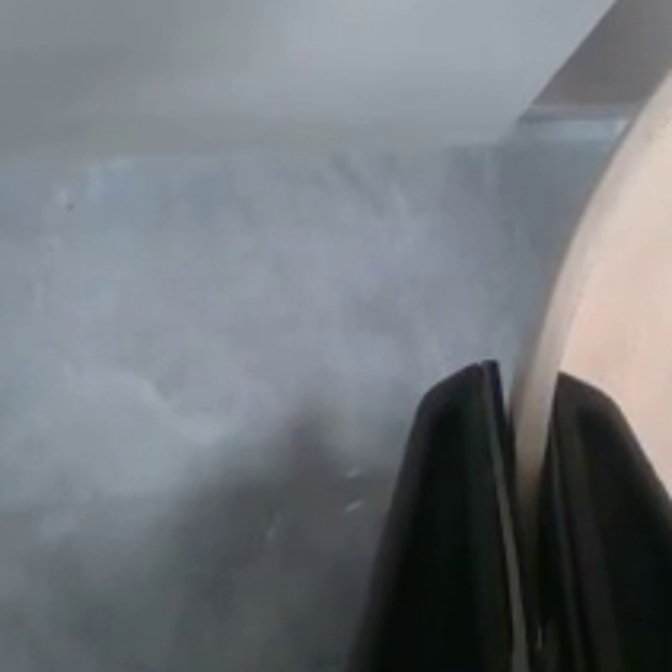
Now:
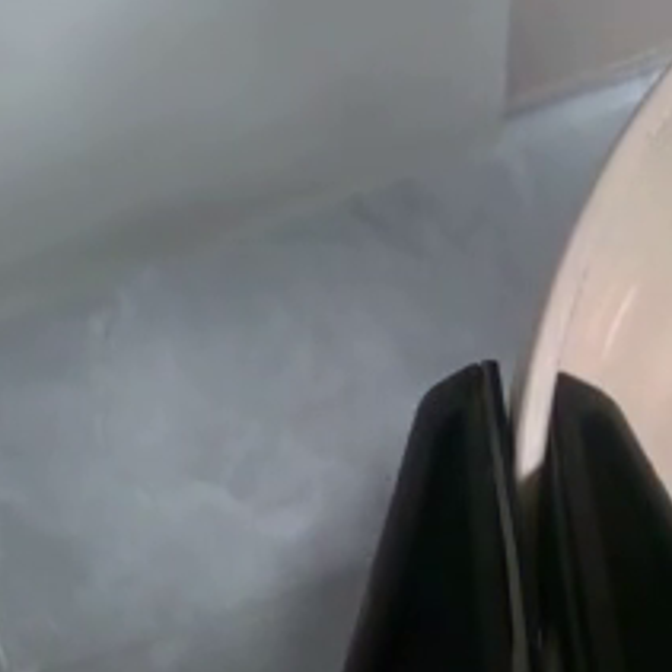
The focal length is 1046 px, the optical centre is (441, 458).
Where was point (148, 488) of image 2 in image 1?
[75, 364]
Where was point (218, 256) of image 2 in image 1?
[196, 163]
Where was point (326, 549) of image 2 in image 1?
[234, 461]
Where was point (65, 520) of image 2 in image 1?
out of view
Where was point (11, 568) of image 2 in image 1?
out of view
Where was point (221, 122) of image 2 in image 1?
[311, 55]
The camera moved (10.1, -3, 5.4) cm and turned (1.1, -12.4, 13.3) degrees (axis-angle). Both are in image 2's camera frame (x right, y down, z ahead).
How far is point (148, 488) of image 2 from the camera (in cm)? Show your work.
Same point in image 1: (75, 364)
Lens distortion: small
Corrected for the turn = (75, 364) rotated by (-1.1, 12.4, -13.3) degrees = (304, 445)
Parallax in x = 304 − 148 = 156 px
Pixels from centre = 304 − 441 = -137 px
Depth = (focal length × move right − pixels from centre × move ahead) / parallax = (1046 × 10.1 − (-137) × 5.4) / 156 = (10564.6 − (-739.8)) / 156 = 11304.4 / 156 = 72.5 cm
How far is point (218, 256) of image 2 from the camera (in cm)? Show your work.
Same point in image 1: (196, 163)
Lens distortion: small
Corrected for the turn = (196, 163) rotated by (-1.1, 12.4, -13.3) degrees = (369, 230)
Parallax in x = 369 − 218 = 151 px
Pixels from centre = 369 − 441 = -72 px
Depth = (focal length × move right − pixels from centre × move ahead) / parallax = (1046 × 10.1 − (-72) × 5.4) / 151 = (10564.6 − (-388.8)) / 151 = 10953.4 / 151 = 72.5 cm
